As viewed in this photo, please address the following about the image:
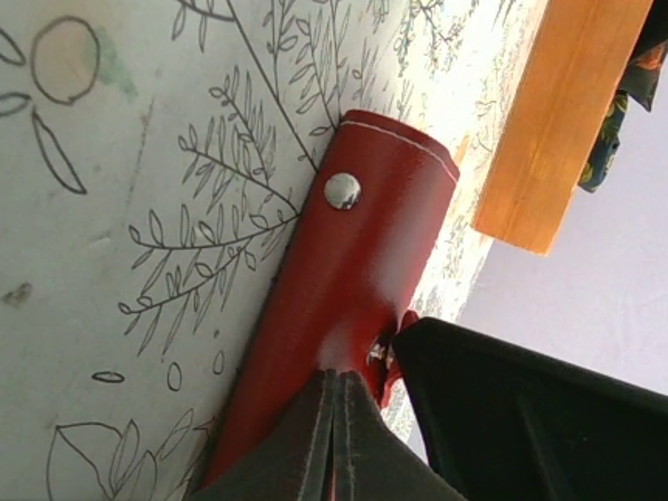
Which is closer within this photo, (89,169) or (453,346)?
(89,169)

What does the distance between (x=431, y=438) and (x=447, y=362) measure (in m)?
0.018

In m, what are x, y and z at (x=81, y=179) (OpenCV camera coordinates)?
(-0.026, -0.007, 0.069)

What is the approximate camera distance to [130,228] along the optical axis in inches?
3.14

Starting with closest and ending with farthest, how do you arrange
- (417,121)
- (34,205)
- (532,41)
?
(34,205) < (417,121) < (532,41)

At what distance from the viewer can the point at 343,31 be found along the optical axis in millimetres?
118

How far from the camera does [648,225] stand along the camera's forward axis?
65.1 centimetres

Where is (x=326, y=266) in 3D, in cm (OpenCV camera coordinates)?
(-0.1, 0.3, 12.8)

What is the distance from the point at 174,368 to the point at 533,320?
0.579 m

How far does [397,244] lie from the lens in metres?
0.138

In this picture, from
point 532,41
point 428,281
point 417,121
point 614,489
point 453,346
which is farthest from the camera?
point 532,41

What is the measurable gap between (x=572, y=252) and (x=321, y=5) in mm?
599

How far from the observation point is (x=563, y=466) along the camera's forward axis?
0.428ft

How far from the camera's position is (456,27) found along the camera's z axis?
189mm

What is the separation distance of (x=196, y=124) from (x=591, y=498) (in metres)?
0.101

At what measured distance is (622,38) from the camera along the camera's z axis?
1.136ft

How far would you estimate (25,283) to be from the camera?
0.218ft

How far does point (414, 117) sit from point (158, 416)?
0.372 feet

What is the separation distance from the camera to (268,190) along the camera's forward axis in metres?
0.112

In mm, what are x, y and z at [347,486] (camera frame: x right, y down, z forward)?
(2, 29, 81)

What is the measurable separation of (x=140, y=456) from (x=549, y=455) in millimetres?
80

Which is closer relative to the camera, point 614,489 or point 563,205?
point 614,489

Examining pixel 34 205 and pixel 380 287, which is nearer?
pixel 34 205
